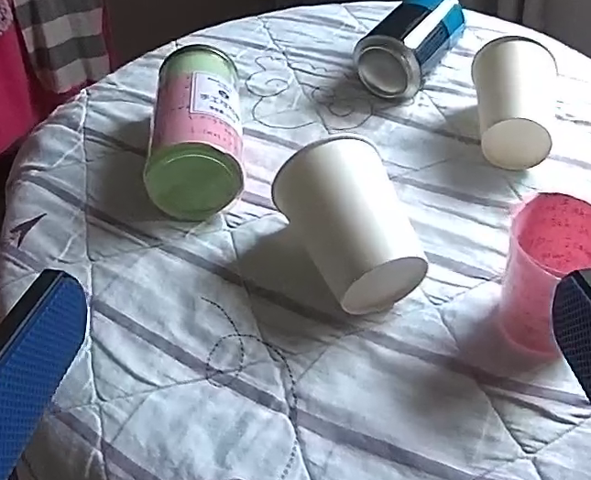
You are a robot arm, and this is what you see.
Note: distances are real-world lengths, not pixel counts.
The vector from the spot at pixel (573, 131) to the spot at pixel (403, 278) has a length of 224mm.
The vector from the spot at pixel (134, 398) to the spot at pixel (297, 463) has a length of 92mm.
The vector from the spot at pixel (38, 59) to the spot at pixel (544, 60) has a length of 989mm.
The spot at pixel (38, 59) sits 1024mm from the camera.
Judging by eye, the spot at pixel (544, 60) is 382mm from the camera.
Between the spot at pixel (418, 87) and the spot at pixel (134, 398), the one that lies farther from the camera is the spot at pixel (418, 87).
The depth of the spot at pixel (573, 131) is 411mm.
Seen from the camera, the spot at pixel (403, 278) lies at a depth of 302mm.
